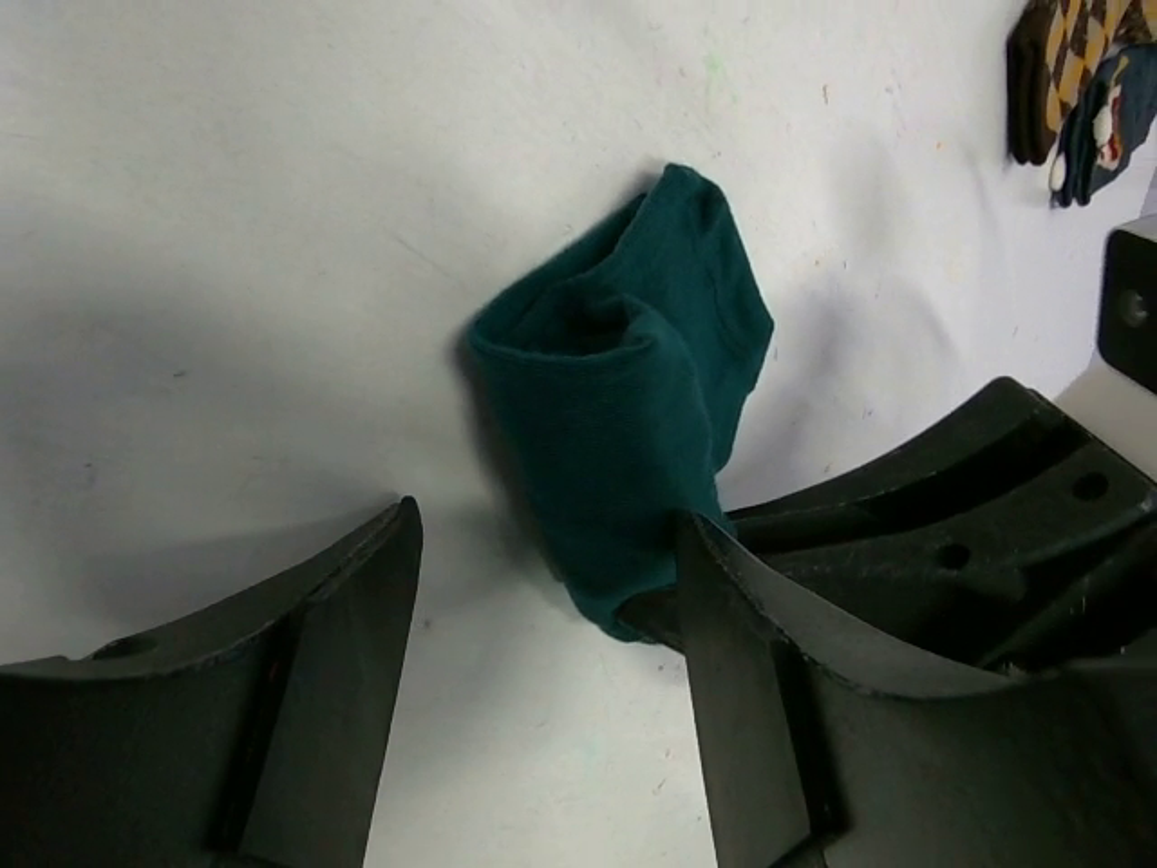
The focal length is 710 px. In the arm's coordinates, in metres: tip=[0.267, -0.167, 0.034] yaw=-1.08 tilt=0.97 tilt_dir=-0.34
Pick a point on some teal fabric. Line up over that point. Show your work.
Teal fabric: pixel (620, 357)
Going straight down, the gripper lands at: (473, 492)
Error right in the picture ≈ 0.015 m
Error up in the picture ≈ 0.034 m
Picture right, in the arm's axes = (cos(yaw), sin(yaw)) = (cos(-1.08), sin(-1.08)) = (0.471, -0.882)
Picture up, in the arm's axes = (-sin(yaw), cos(yaw)) = (0.882, 0.471)
Move = error right × picture right + error up × picture up = 0.015 × (0.471, -0.882) + 0.034 × (0.882, 0.471) = (0.037, 0.003) m
Target = tip + move = (0.267, -0.167) + (0.037, 0.003) = (0.304, -0.164) m
Distance to move = √(0.037² + 0.003²) = 0.037 m
Lined up before moving (within 0.02 m)? 0.037 ≥ 0.02, so no
